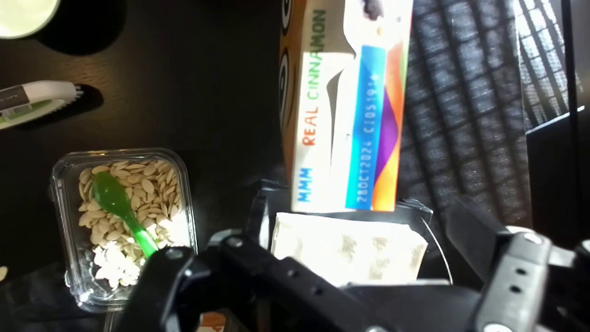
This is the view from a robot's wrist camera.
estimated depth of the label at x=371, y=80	14.7cm
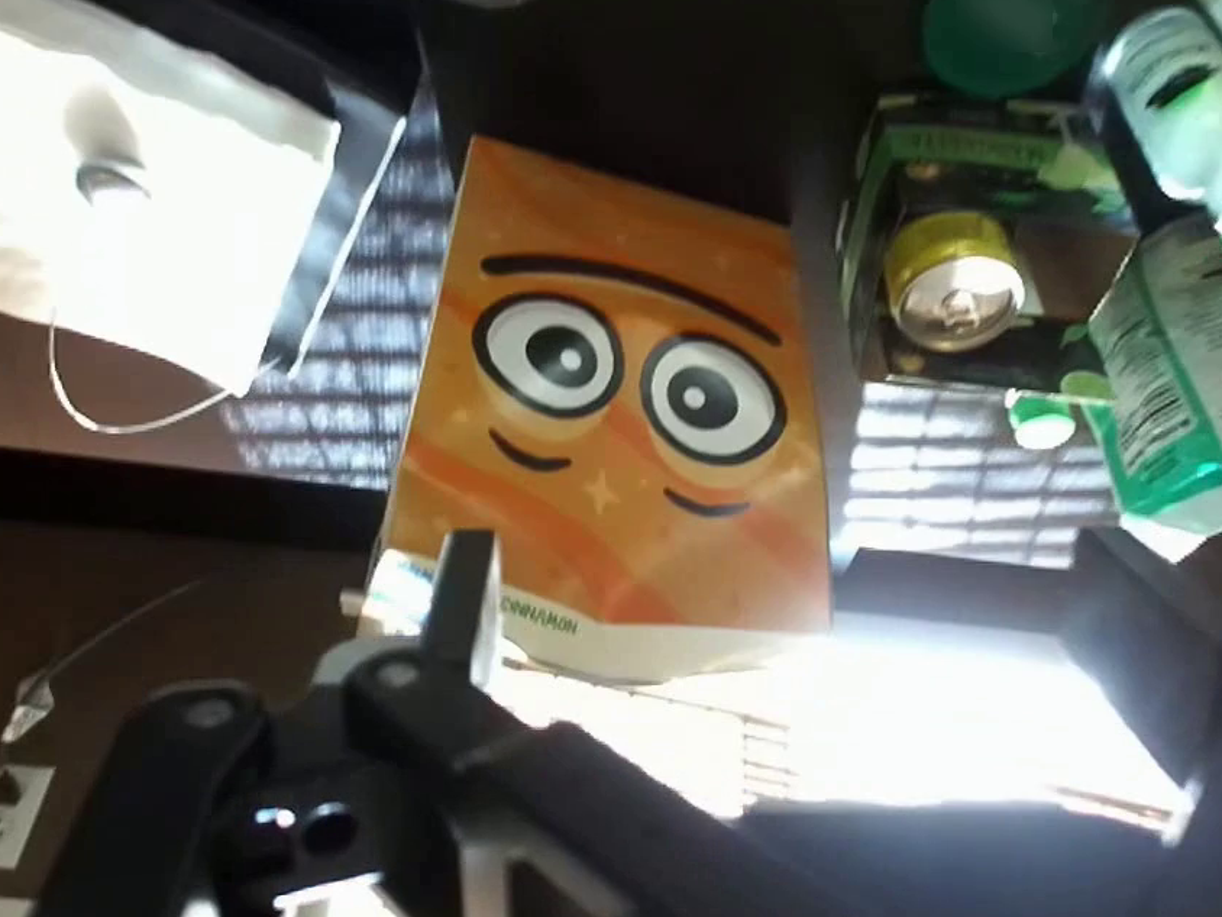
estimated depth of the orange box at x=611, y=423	47.0cm
